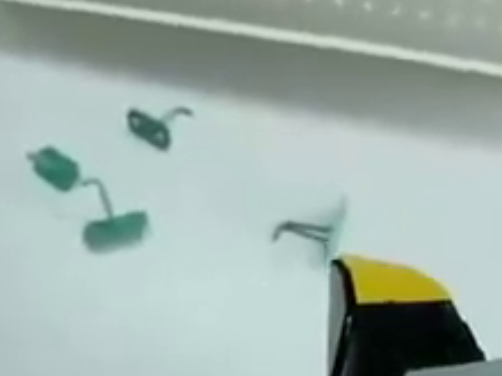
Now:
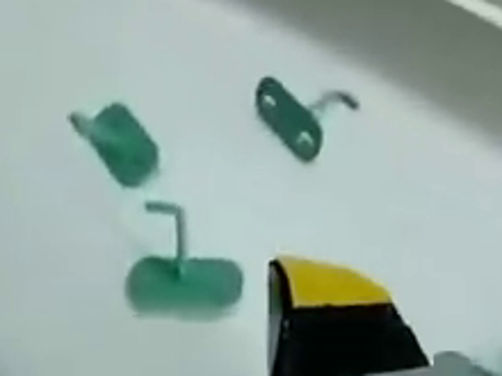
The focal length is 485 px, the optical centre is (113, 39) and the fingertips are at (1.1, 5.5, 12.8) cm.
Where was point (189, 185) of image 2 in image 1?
[101, 172]
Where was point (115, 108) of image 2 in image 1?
[47, 148]
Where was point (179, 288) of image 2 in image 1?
[115, 233]
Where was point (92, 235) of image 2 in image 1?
[52, 221]
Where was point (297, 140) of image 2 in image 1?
[155, 138]
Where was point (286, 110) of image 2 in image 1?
[146, 124]
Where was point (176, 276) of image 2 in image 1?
[111, 228]
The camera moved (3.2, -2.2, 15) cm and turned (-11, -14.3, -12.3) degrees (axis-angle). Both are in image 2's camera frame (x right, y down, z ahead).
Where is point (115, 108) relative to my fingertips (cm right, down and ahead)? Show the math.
Same point in image 1: (47, 148)
Lens distortion: too large to triangulate
Depth ≈ 23.3 cm
Right of the camera = (x - centre x) · depth / focal length = (115 - 113) · 23.3 / 485 = 0.1 cm
Down from the camera = (y - centre y) · depth / focal length = (108 - 39) · 23.3 / 485 = 3.3 cm
From the fingertips = (right, down, depth) - fingertips = (0.1, 3.3, 23.3) - (1.1, 5.5, 12.8) = (-1.0, -2.2, 10.5) cm
Is that point where the fingertips would close? no
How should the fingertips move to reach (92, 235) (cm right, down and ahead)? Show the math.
Same point in image 1: (52, 221)
Lens distortion: large, but it mostly cancels out here
With the camera's turn undone = (52, 221) rotated by (11, 14.3, 12.3) degrees = (147, 117)
Shift in y = 117 - 235 = -118 px
Pixels from centre = 117 - 39 = 78 px
Depth = (focal length · move down - pixels from centre · move ahead) / shift = (485 · (-2.2) - 78 · 15) / (-118) = (-1067 - 1170) / (-118) = -2237 / (-118) = 19.0 cm
Right of the camera ≈ -0.9 cm
Down from the camera ≈ 8.2 cm
From the fingertips = (right, down, depth) - fingertips = (-0.9, 8.2, 19.0) - (1.1, 5.5, 12.8) = (-2.0, 2.7, 6.2) cm
Is that point where the fingertips would close? no
